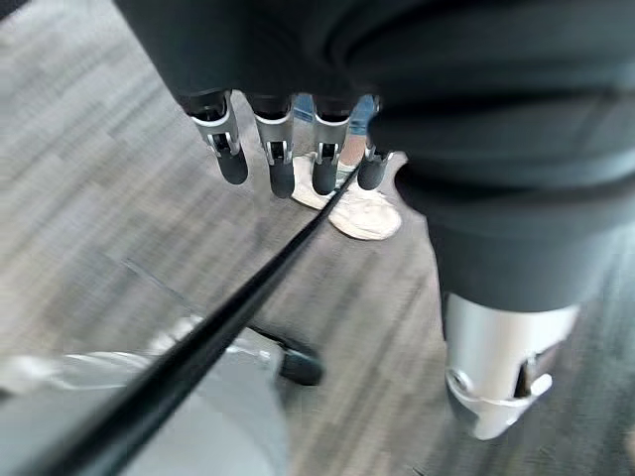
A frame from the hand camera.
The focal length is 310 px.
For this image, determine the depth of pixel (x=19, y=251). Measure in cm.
55.5
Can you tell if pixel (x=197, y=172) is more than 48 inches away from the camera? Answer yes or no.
no
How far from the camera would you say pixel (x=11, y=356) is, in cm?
50.8
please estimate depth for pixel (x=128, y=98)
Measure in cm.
67.0
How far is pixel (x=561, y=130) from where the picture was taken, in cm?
4.7
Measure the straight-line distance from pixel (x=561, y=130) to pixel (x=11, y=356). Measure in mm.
744
